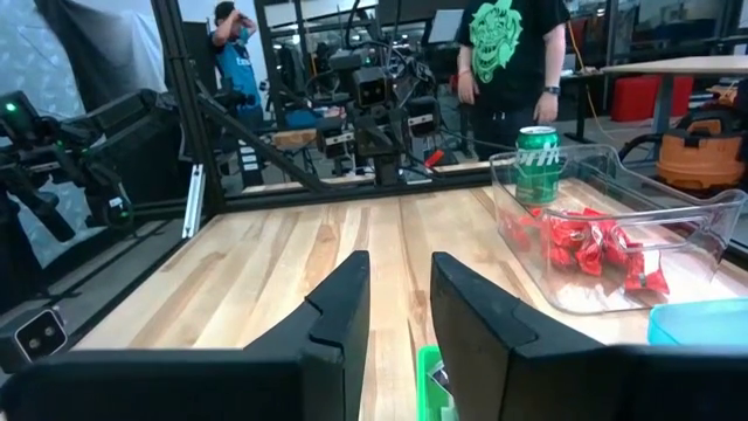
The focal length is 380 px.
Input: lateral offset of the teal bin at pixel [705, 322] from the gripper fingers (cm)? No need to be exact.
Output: right by 22 cm
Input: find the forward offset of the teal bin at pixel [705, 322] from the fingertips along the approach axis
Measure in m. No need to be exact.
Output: 0.12 m
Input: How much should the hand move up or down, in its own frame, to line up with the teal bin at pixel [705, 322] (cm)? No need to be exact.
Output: down by 11 cm
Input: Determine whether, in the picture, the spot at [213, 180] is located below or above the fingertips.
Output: above
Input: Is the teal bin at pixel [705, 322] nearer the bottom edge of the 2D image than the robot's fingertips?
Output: yes
